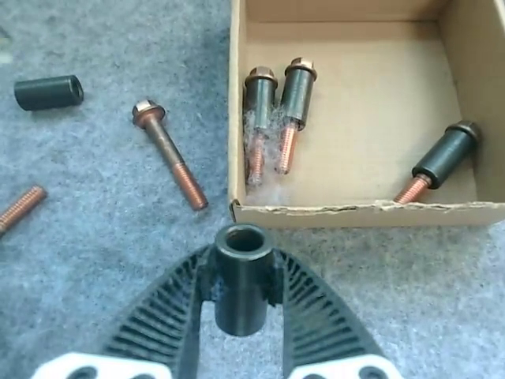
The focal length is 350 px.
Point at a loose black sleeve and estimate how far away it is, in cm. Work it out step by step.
Pixel: (50, 92)
Edges: (47, 78), (50, 108)
Size in pixels = sqrt((50 - 47)^2 + (108 - 78)^2) = 30 px
Actual size: about 1.8 cm
Depth = focal length * actual size / size in pixels = 350 * 1.8 / 30 = 21.0 cm
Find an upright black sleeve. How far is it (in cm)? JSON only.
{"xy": [243, 279], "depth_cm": 11.2}
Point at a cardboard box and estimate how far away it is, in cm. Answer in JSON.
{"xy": [339, 208], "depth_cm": 16.0}
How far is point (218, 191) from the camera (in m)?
0.213
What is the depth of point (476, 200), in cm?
21.4
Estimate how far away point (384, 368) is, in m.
0.077
